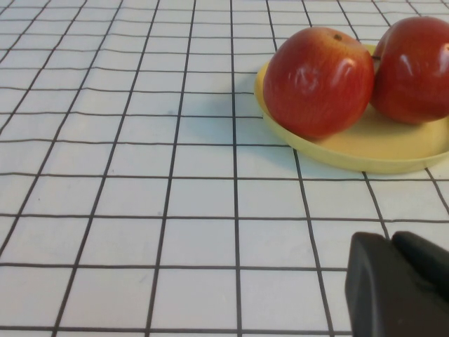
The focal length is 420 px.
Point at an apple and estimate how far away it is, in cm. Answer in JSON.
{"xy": [318, 80], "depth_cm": 29.5}
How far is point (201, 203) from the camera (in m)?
0.295
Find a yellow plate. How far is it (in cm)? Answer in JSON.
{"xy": [377, 145], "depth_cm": 33.9}
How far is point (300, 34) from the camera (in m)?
0.313
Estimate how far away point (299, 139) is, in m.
0.317
